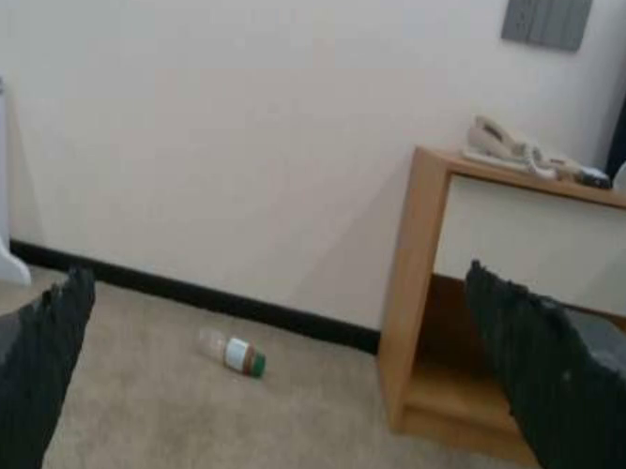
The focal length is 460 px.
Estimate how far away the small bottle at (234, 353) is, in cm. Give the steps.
Physical size ≈ 17.1 cm
Opposite edges: (198, 336), (264, 367)
Size in pixels = √((264 − 198)² + (367 − 336)²) = 73 px
Depth = focal length × physical size ÷ size in pixels = 460 × 17.1 ÷ 73 = 107.8 cm
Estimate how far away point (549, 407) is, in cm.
9.6
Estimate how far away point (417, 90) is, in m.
1.09
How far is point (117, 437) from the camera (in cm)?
81.9
